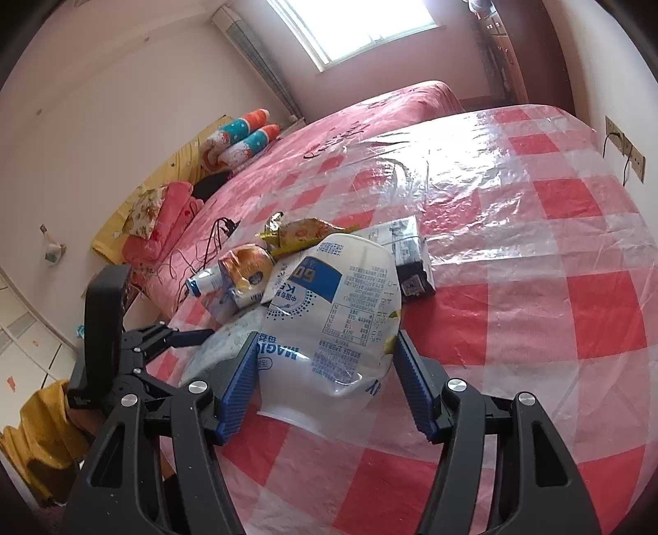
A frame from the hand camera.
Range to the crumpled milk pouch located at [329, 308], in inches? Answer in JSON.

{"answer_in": 4.4}

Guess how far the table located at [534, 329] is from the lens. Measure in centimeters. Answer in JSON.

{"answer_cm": 10.6}

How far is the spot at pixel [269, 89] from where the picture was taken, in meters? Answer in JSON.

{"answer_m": 2.485}

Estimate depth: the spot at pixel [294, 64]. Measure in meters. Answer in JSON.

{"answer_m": 2.184}

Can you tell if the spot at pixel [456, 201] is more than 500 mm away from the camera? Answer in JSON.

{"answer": false}

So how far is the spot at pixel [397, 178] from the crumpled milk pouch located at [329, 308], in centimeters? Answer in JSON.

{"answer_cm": 23.9}

